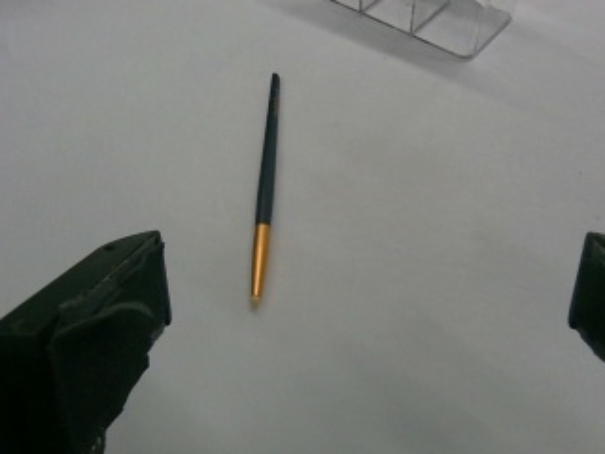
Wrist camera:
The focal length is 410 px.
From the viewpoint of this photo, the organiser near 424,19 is 10in away.
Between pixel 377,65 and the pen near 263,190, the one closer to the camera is the pen near 263,190.
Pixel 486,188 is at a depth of 8in.
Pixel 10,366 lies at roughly 2in from the camera.
